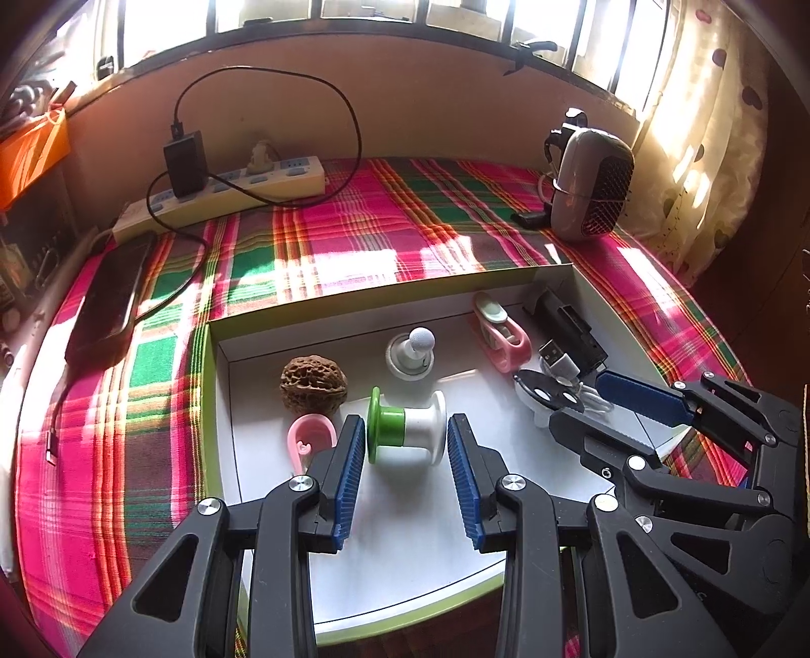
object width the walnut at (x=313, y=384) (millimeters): 31
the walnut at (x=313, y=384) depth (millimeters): 133
